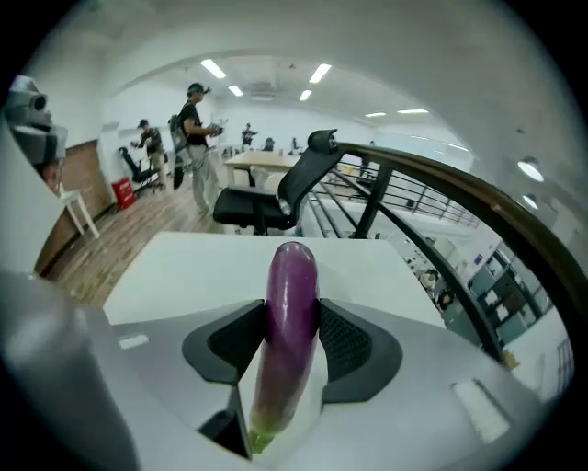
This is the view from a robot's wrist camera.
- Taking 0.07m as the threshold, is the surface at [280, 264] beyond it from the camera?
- yes
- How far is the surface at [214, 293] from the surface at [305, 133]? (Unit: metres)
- Approximately 6.868m.
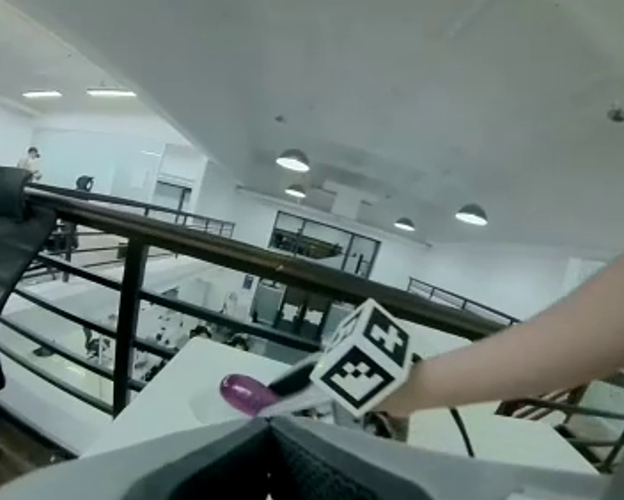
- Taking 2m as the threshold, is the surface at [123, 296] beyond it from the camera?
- no
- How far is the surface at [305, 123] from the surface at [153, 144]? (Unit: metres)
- Approximately 3.025m.
